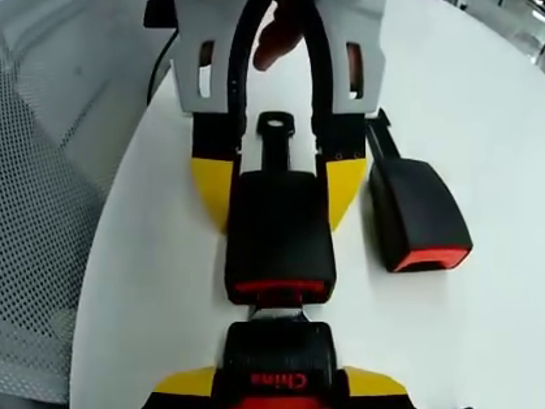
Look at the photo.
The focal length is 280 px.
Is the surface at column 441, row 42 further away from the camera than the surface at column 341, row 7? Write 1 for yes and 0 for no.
1
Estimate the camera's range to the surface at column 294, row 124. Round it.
around 22 centimeters
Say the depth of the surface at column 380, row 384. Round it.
around 8 centimeters
